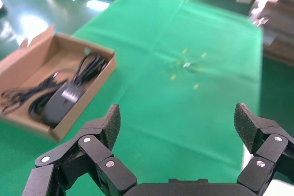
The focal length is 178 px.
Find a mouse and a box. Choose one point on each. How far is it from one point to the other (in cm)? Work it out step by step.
Mouse: at (60, 103), depth ≈ 35.4 cm
Box: at (82, 104), depth ≈ 38.6 cm
Gap across the image ≈ 3.0 cm
Depth gap = 38.6 - 35.4 = 3.2 cm
Distance = √(gap across the image² + depth gap²) = √(3.0² + 3.2²) = 4.4 cm
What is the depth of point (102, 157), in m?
0.090
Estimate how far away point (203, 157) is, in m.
0.360
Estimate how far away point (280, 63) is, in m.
1.765
